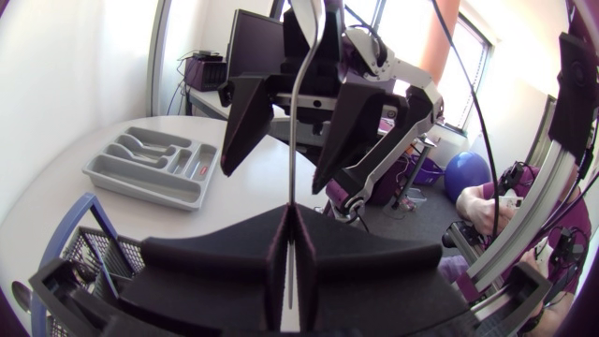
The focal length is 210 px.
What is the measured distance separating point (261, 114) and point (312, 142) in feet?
7.54

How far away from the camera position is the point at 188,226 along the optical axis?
16.04 inches

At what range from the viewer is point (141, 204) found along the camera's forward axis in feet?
1.33

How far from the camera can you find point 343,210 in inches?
15.46

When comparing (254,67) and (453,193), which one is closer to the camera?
(254,67)

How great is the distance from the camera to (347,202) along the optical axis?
1.263 feet

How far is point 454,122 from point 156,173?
12.223 ft

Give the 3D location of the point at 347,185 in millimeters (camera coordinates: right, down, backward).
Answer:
(113, 66, -407)

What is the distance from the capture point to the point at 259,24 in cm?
112.1

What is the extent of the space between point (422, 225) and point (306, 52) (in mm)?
2120

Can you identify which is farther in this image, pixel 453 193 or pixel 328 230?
pixel 453 193

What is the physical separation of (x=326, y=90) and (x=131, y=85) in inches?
45.36

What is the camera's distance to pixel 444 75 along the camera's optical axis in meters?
2.26

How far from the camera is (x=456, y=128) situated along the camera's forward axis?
8.745ft

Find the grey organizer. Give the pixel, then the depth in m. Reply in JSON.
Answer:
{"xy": [154, 168], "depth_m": 0.460}

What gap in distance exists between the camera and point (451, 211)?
6.509 ft

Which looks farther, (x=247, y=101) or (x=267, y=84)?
(x=267, y=84)

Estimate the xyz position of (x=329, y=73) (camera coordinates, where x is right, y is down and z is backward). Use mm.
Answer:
(30, -61, -155)
